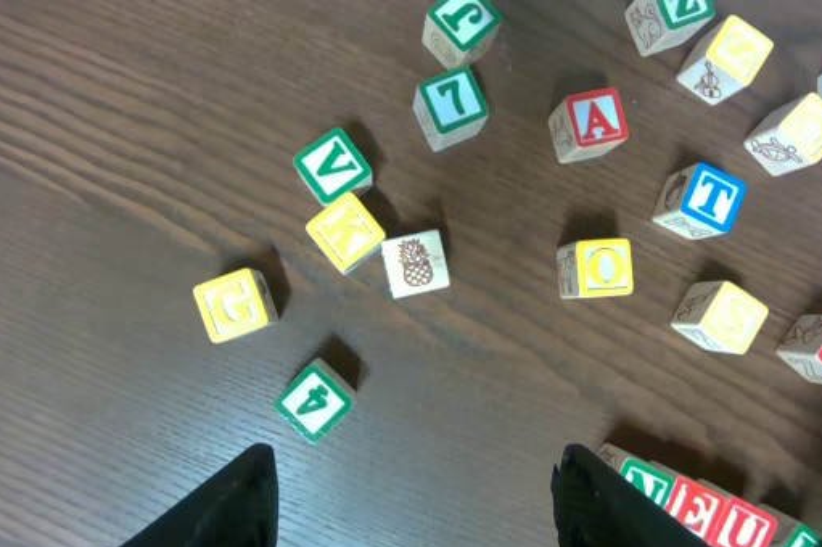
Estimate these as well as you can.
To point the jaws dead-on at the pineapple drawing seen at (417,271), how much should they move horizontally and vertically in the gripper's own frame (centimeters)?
right: 0.3 cm, then down: 3.6 cm
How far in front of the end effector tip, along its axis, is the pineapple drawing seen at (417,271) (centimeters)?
approximately 17.3 cm
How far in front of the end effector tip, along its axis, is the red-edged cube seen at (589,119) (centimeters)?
approximately 21.7 cm
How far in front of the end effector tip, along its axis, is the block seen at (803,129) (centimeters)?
approximately 22.5 cm
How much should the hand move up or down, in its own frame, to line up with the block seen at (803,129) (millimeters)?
up: 26 mm
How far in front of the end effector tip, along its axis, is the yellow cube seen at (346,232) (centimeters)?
approximately 18.0 cm
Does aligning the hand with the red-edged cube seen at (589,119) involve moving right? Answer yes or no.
yes
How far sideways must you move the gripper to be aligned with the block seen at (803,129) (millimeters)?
right: 216 mm
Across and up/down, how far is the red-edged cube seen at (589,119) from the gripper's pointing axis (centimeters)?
right: 9.5 cm, then up: 3.2 cm
